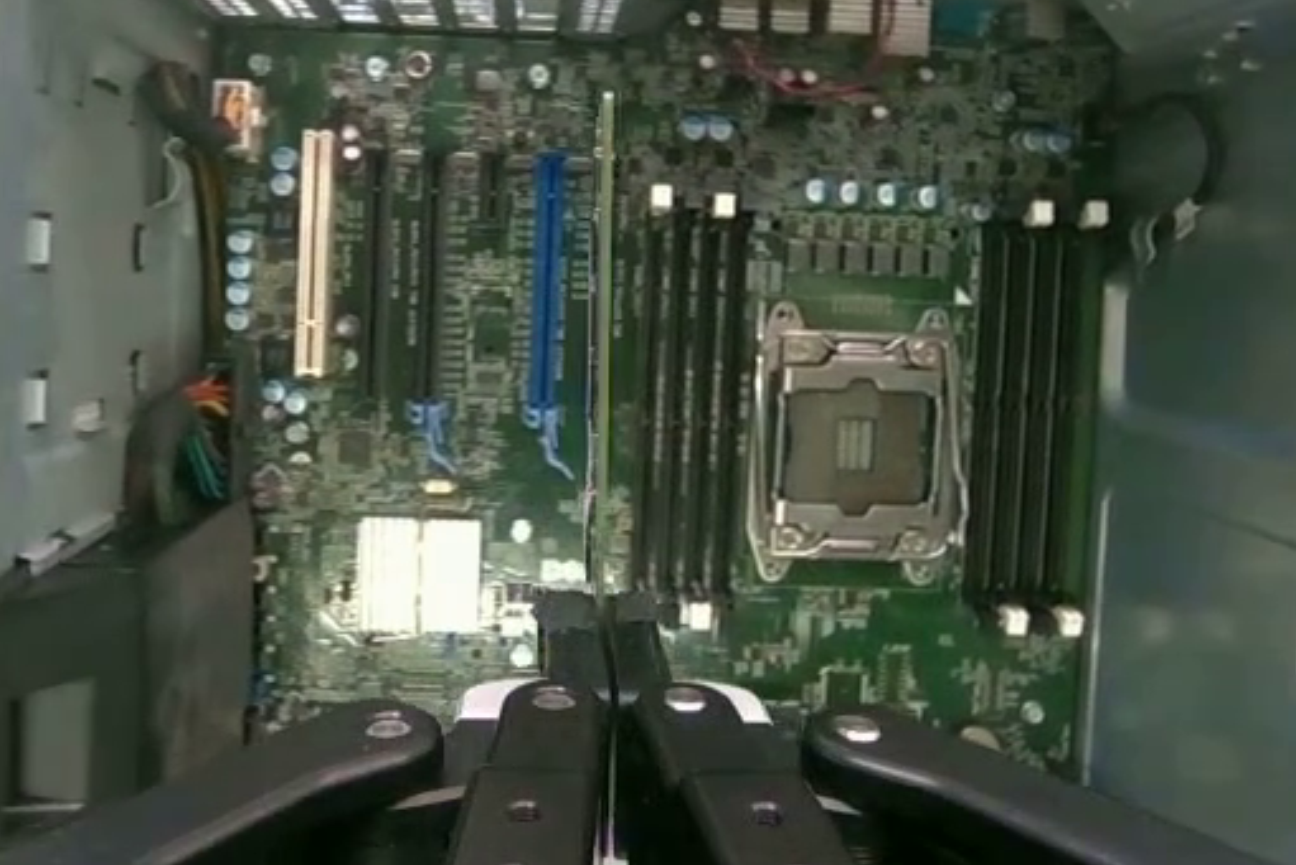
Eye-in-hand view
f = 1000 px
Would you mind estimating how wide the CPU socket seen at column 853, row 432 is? Approximately 7.8 centimeters
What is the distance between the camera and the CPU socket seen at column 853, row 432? Approximately 36.6 centimeters
